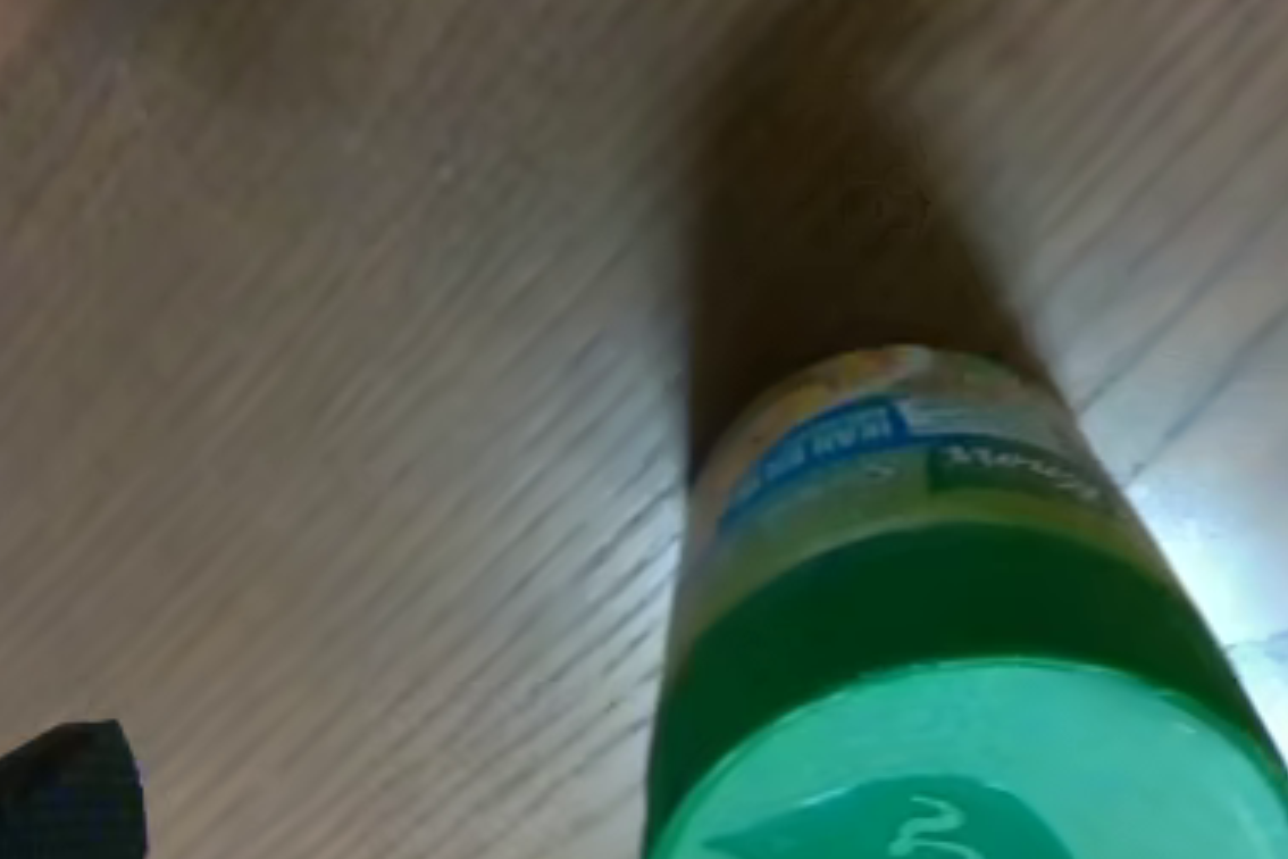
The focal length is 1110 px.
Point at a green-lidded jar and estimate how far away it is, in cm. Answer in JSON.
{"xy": [983, 830], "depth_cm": 10.0}
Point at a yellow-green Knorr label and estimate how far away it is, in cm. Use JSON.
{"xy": [901, 438], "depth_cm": 13.4}
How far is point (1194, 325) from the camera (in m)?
0.17
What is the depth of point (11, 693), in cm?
19.5
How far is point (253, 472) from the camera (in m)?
0.18
